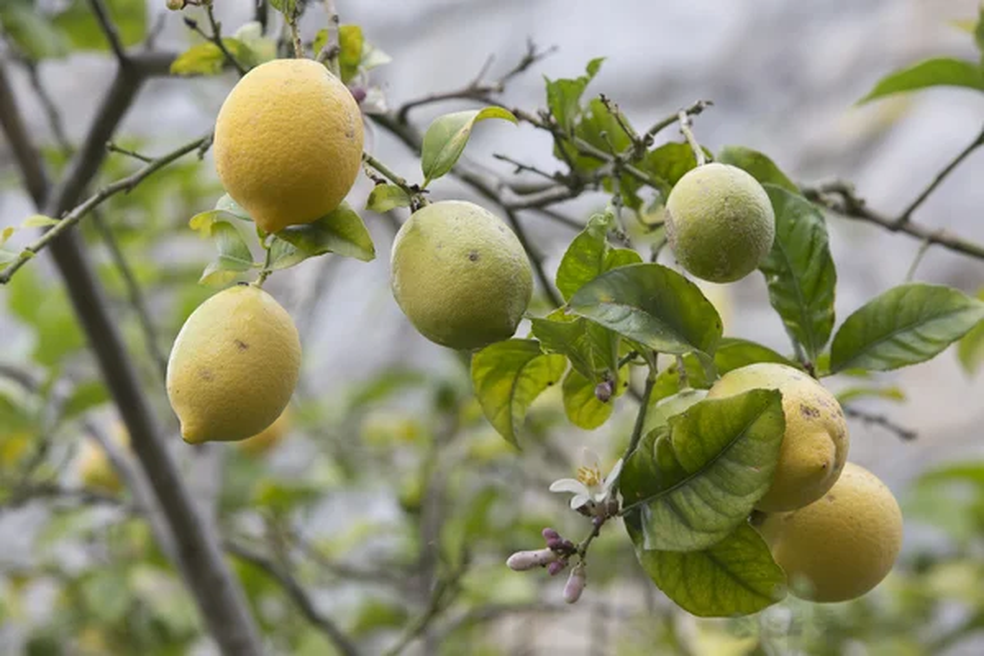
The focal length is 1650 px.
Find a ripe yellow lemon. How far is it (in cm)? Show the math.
Pixel: (289, 143)
Edges: (277, 230), (297, 59)
Size in pixels = √((297 - 277)² + (230 - 59)²) = 172 px
Actual size ≈ 7.4 cm
Depth = focal length · actual size / size in pixels = 1650 · 7.4 / 172 = 71.0 cm
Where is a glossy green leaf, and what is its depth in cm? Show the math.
Pixel: (801, 271)
Edges: (789, 192), (814, 359)
Size in pixels = √((814 - 789)² + (359 - 192)²) = 169 px
Actual size ≈ 8.6 cm
Depth = focal length · actual size / size in pixels = 1650 · 8.6 / 169 = 84.0 cm
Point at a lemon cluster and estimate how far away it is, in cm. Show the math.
Pixel: (820, 492)
Edges: (771, 363), (860, 596)
Size in pixels = √((860 - 771)² + (596 - 363)²) = 249 px
Actual size ≈ 11.6 cm
Depth = focal length · actual size / size in pixels = 1650 · 11.6 / 249 = 76.9 cm
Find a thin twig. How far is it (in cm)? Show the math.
Pixel: (881, 423)
Edges: (845, 409), (917, 437)
Size in pixels = √((917 - 845)² + (437 - 409)²) = 77 px
Actual size ≈ 4.6 cm
Depth = focal length · actual size / size in pixels = 1650 · 4.6 / 77 = 98.6 cm
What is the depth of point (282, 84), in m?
0.715
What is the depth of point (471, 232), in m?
0.728
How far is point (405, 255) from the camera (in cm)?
73.8
